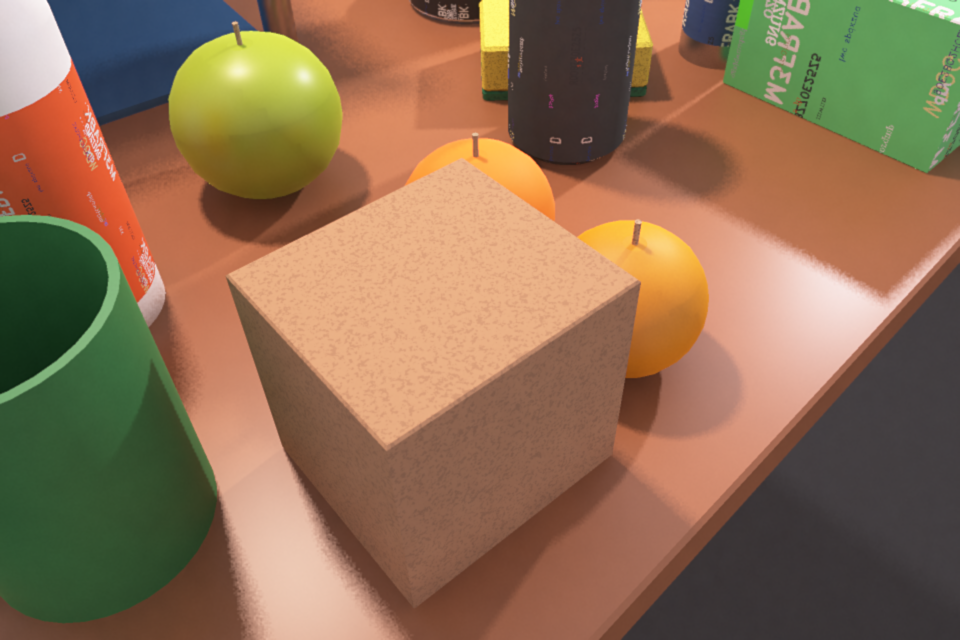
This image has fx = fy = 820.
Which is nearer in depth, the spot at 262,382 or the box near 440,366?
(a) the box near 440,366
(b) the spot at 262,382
a

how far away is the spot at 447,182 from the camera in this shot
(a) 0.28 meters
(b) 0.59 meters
a

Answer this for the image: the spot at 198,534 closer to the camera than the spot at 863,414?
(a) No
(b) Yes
b

